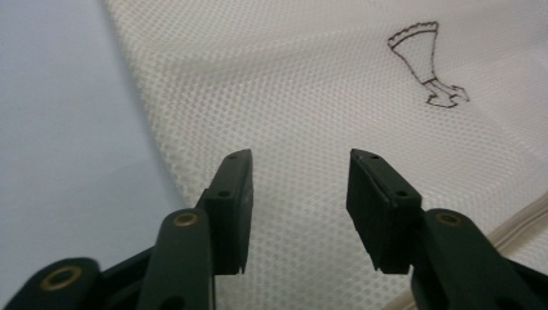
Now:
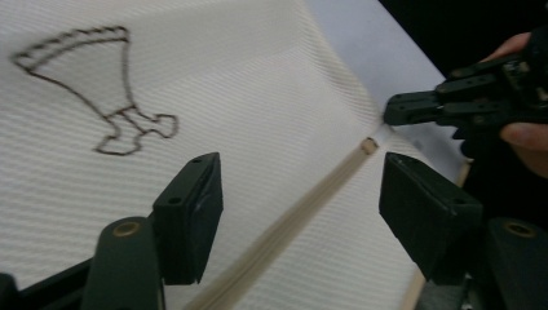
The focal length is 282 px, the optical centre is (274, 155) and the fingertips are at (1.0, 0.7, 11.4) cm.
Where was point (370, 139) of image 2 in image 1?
out of view
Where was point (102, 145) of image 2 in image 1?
[430, 100]
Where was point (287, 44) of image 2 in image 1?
[533, 39]
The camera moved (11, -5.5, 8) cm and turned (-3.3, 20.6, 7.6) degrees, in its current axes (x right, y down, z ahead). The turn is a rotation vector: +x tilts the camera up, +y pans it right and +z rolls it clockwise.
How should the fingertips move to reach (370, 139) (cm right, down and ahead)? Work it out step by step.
Same point in image 1: out of view, so can't triangulate
Estimated depth ≈ 25.2 cm
Right of the camera = (x - centre x) · depth / focal length = (370 - 274) · 25.2 / 282 = 8.6 cm
Down from the camera = (y - centre y) · depth / focal length = (139 - 155) · 25.2 / 282 = -1.4 cm
From the fingertips = (right, down, depth) - fingertips = (8.6, -1.4, 25.2) - (1.0, 0.7, 11.4) = (7.6, -2.1, 13.8) cm
Between the fingers? no
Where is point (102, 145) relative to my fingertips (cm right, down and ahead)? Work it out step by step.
Same point in image 1: (430, 100)
Lens distortion: small
Corrected for the turn = (430, 100) rotated by (3.3, -20.6, -7.6) degrees = (308, 78)
Disparity in x = 308 - 102 = 206 px
Pixels from centre = 308 - 274 = 34 px
Depth = (focal length · move right - pixels from centre · move ahead) / disparity = (282 · 11 - 34 · 8) / 206 = (3102 - 272) / 206 = 2830 / 206 = 13.7 cm
Right of the camera = (x - centre x) · depth / focal length = (102 - 274) · 13.7 / 282 = -8.4 cm
Down from the camera = (y - centre y) · depth / focal length = (145 - 155) · 13.7 / 282 = -0.5 cm
From the fingertips = (right, down, depth) - fingertips = (-8.4, -0.5, 13.7) - (1.0, 0.7, 11.4) = (-9.4, -1.2, 2.3) cm
Between the fingers? no
